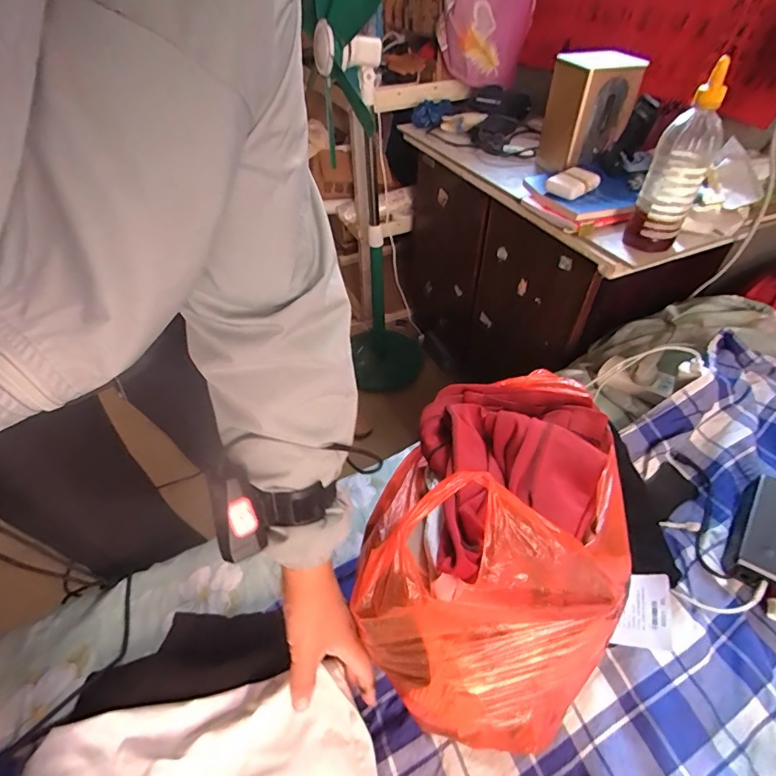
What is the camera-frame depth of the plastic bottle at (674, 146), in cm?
62.8
